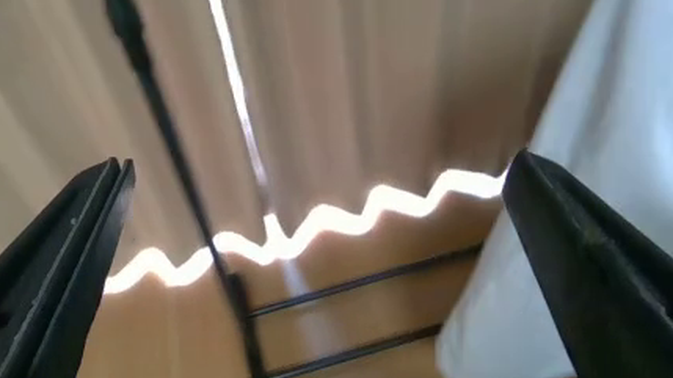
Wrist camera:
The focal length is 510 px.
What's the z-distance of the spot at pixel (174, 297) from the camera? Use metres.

1.137 metres.

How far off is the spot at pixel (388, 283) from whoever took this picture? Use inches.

44.5 inches.

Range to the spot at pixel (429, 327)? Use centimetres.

104.8 centimetres.

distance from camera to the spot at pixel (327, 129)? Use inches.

40.5 inches.

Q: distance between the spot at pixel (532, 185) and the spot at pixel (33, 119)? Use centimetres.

89.5 centimetres.

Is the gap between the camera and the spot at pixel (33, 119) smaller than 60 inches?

Yep.

